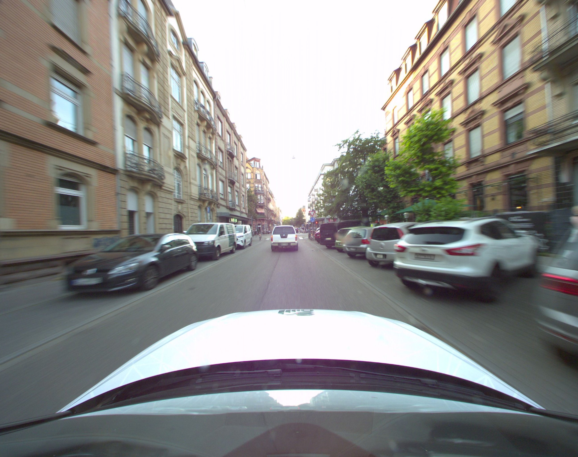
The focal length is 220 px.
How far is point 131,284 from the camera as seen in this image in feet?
16.7

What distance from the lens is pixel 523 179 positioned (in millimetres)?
11308

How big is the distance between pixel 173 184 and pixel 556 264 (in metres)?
16.0

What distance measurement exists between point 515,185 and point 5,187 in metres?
21.1

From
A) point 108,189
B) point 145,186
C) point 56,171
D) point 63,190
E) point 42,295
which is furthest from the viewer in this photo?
point 145,186

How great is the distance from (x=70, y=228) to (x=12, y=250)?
195 centimetres

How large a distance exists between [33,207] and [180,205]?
8839 millimetres

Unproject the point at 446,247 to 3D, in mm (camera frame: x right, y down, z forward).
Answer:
(2965, 391, 4178)

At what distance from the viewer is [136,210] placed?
11098 mm

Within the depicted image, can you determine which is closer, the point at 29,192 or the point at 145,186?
the point at 29,192

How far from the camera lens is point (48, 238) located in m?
6.79

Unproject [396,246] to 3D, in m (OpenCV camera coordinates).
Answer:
(2.41, 0.44, 5.06)

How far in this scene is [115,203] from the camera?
949 cm

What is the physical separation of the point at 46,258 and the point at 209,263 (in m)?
5.02

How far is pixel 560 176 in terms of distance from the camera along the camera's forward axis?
374 inches

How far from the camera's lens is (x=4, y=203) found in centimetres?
579

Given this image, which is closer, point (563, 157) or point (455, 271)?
point (455, 271)

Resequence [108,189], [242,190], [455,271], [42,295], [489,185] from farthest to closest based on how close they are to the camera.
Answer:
[242,190] > [489,185] > [108,189] > [42,295] > [455,271]

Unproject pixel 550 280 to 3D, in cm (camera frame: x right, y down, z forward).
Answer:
(262, 54, 220)

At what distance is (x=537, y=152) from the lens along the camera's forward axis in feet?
32.2

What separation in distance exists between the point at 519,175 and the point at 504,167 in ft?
2.98

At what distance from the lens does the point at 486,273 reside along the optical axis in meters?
4.03

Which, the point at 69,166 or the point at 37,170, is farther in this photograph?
the point at 69,166
